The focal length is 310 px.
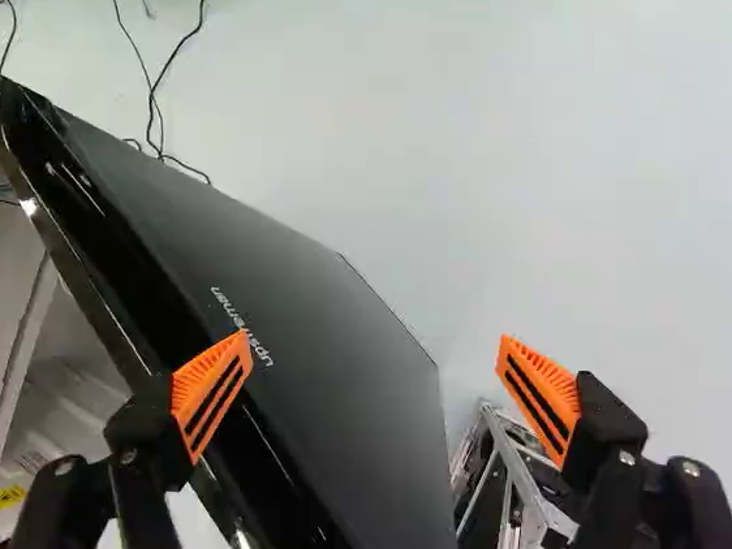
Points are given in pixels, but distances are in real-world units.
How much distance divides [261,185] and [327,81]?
16.65 inches

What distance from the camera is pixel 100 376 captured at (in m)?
0.65

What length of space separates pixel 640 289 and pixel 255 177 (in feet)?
3.99

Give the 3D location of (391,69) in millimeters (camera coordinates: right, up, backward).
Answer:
(85, 678, -1026)

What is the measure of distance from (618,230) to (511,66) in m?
0.59

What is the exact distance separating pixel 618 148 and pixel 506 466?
0.90m

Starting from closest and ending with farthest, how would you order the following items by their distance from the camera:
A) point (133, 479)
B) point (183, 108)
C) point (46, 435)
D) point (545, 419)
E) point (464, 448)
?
point (133, 479)
point (545, 419)
point (46, 435)
point (464, 448)
point (183, 108)

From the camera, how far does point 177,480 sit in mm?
118

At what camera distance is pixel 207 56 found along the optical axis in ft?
3.89

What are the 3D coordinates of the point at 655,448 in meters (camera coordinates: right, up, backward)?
(0.752, -0.452, -0.765)

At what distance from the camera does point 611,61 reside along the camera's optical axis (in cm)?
88.4

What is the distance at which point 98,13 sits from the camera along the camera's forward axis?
4.354 feet

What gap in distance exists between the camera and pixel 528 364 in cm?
14.8

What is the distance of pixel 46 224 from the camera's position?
0.22 m

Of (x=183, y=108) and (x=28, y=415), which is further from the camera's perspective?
(x=183, y=108)

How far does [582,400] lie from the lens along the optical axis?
0.12 m

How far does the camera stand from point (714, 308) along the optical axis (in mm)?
764

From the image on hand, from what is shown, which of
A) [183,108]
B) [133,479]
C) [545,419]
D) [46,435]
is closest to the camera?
[133,479]

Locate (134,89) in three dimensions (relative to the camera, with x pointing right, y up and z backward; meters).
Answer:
(-0.911, 0.733, -1.246)

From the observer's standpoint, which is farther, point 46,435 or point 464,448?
point 464,448

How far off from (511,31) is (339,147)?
0.65 m

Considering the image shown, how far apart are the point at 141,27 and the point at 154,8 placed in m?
0.10

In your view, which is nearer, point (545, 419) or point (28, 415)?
point (545, 419)
